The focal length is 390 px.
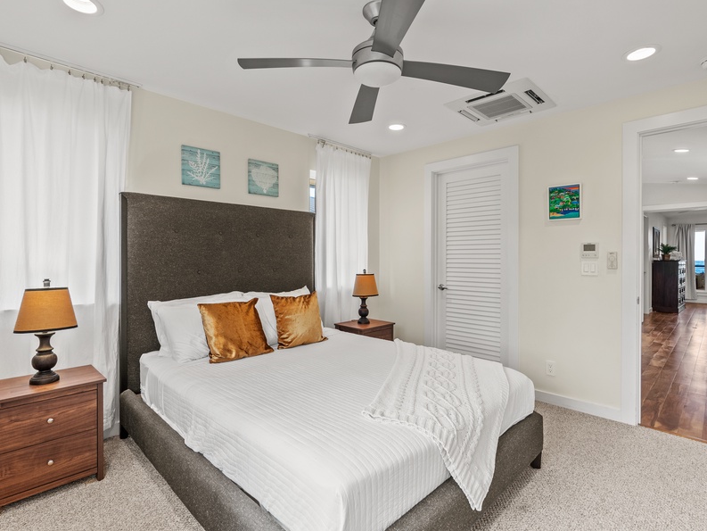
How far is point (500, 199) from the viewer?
12.4 ft

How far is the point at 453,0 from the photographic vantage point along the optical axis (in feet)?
6.06

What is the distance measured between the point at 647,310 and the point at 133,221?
399 inches

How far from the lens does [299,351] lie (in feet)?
9.13

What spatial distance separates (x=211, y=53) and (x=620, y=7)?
7.39 ft

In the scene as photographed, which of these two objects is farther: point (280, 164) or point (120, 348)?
point (280, 164)

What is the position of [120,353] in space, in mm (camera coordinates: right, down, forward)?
(-1622, 616, 2702)

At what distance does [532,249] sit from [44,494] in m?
3.84

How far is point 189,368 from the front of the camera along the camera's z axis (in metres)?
2.34

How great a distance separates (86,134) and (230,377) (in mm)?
1885

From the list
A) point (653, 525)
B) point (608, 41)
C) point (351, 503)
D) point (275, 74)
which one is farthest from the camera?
point (275, 74)

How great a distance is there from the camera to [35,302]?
2031 millimetres

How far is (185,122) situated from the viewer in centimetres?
307

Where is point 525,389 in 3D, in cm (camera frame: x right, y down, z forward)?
(98, 71, 218)

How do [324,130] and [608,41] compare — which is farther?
[324,130]

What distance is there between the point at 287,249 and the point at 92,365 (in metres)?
1.73

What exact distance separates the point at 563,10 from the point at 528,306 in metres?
2.38

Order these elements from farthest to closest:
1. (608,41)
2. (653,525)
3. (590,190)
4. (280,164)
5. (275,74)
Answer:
(280,164), (590,190), (275,74), (608,41), (653,525)

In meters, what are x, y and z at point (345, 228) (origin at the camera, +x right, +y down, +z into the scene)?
(-0.09, -0.41, 4.20)

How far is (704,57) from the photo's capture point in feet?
7.72

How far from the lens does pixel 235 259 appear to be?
3.23 m

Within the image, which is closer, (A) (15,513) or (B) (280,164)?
(A) (15,513)

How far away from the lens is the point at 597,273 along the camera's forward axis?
312 cm
